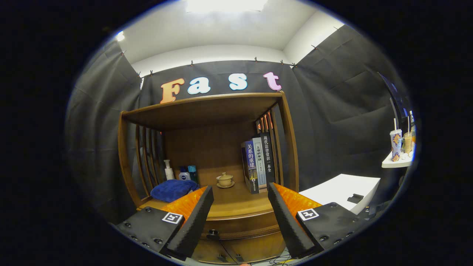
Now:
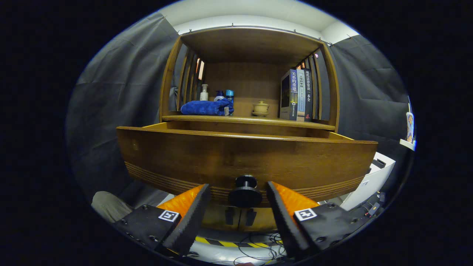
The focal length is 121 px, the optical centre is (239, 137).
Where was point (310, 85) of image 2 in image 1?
[269, 153]
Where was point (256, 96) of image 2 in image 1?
[219, 165]
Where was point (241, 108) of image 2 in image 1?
[206, 179]
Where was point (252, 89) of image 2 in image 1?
[214, 157]
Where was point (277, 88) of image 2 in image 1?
[239, 152]
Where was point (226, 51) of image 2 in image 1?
[179, 122]
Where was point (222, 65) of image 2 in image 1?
[180, 133]
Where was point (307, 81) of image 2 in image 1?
[266, 150]
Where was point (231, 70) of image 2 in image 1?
[189, 138]
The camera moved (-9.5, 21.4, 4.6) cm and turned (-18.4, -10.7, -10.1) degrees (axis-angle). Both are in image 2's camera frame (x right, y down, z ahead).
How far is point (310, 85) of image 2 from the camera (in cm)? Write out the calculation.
In image 1: (269, 153)
Lens distortion: too large to triangulate
Estimated depth ≈ 41.9 cm
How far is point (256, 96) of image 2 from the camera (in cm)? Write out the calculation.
In image 1: (219, 165)
Lens distortion: too large to triangulate
Estimated depth ≈ 65.8 cm
